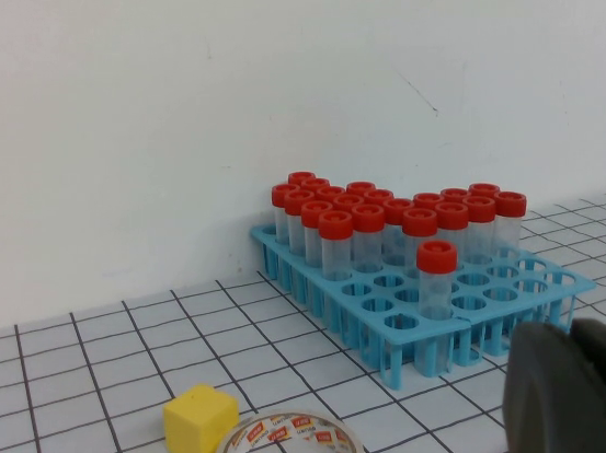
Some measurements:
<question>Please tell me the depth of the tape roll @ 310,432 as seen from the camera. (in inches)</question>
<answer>The tape roll @ 310,432 sits about 17.6 inches away.</answer>
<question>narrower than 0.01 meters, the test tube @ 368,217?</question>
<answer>no</answer>
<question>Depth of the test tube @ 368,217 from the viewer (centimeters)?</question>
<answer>I'd estimate 57.1 centimeters.</answer>
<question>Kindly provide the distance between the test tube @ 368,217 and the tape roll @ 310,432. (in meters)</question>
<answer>It comes to 0.194 meters.</answer>
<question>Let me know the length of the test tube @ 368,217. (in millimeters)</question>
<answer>I make the test tube @ 368,217 about 60 millimeters.</answer>
